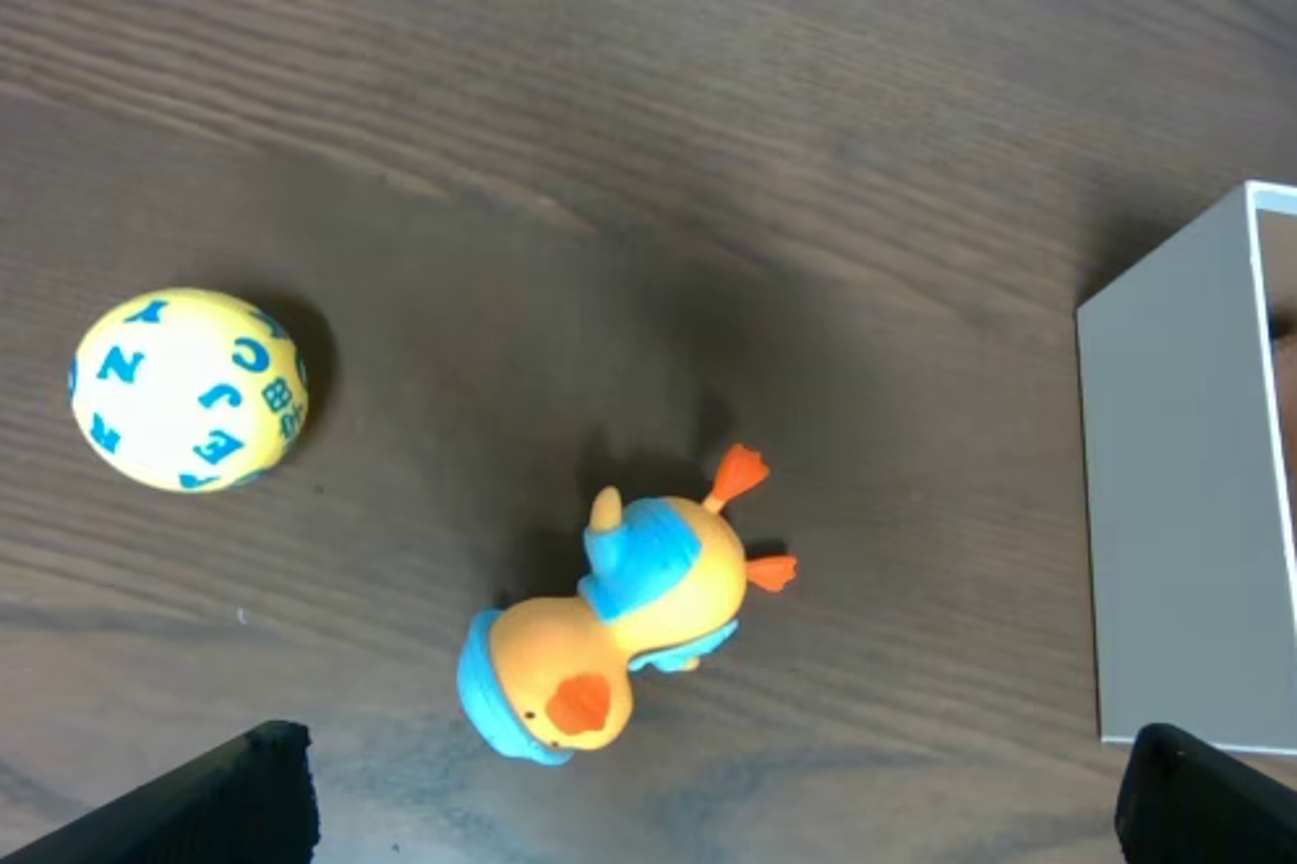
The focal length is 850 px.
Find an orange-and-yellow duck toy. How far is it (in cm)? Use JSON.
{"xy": [557, 651], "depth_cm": 25.6}
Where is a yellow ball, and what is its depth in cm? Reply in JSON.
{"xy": [186, 374], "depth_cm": 24.7}
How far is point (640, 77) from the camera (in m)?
0.372
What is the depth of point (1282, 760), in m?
0.341
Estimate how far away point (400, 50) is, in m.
0.355
